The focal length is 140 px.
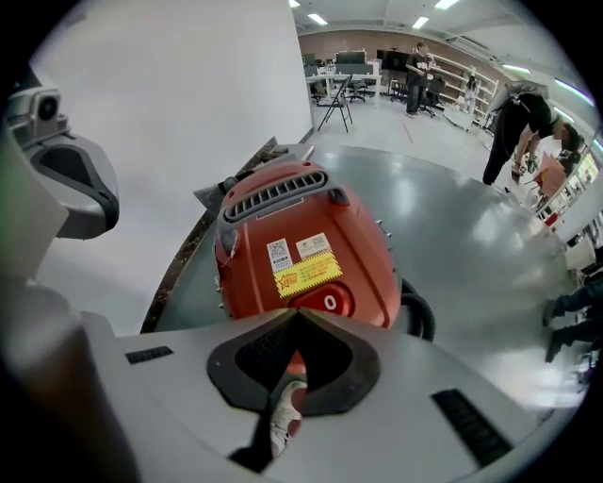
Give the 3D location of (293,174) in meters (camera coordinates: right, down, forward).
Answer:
(-0.011, -0.090, 0.188)

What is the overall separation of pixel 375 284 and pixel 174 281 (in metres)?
0.95

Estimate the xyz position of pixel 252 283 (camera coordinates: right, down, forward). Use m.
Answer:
(-0.050, 0.046, 0.139)

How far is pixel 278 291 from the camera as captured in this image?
13.3 centimetres

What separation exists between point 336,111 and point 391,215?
3.18 m

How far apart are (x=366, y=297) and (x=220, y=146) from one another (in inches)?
40.81

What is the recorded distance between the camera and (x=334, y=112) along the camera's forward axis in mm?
2394

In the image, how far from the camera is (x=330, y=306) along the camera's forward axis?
0.408 ft

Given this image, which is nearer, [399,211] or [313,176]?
[313,176]

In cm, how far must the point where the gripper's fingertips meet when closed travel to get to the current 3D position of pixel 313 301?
2.8

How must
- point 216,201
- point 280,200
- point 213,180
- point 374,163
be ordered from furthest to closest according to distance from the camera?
1. point 374,163
2. point 213,180
3. point 216,201
4. point 280,200

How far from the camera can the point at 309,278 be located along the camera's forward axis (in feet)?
0.44

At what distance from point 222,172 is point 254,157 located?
0.33 m

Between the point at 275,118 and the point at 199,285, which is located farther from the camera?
the point at 275,118

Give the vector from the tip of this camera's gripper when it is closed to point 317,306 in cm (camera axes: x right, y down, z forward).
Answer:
(2.2, 1.0, 1.9)

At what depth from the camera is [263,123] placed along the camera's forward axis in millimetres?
971

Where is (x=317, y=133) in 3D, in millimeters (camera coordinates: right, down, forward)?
(237, -1607, 1874)

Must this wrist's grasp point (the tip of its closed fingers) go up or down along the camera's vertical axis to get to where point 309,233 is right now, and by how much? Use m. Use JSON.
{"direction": "up", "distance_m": 0.059}

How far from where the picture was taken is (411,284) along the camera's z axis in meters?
0.48

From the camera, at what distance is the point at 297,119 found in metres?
1.40

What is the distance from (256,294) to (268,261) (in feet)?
0.12

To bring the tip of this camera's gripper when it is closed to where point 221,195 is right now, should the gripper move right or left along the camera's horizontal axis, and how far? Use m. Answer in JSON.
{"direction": "left", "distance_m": 0.173}

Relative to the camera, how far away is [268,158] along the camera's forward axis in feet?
3.41

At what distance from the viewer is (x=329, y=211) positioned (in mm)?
156

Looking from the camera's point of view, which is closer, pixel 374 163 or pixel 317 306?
pixel 317 306

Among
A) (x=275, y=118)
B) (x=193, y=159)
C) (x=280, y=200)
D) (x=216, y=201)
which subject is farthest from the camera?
(x=275, y=118)

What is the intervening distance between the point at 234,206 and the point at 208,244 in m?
0.77
